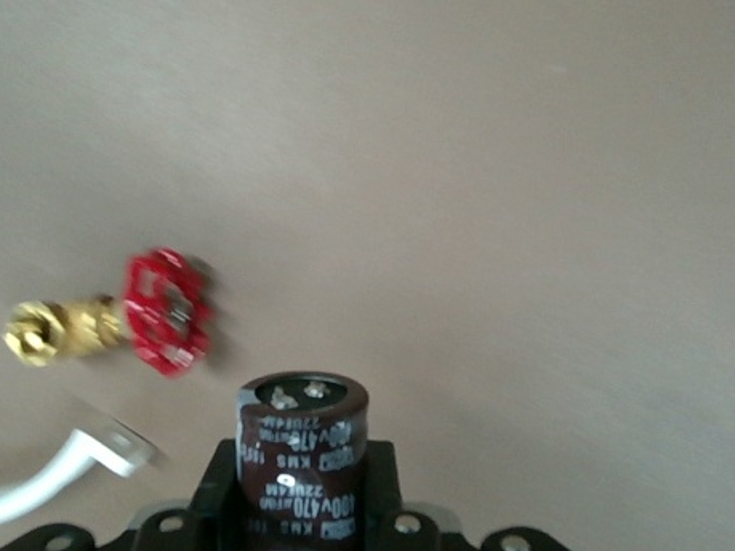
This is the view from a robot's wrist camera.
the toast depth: not visible
red-handled brass valve in view: true
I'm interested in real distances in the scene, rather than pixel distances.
range the point at (202,380) to the point at (66,511): 92 mm
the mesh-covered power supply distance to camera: mesh-covered power supply not visible
the point at (713,29) observed depth: 260 mm
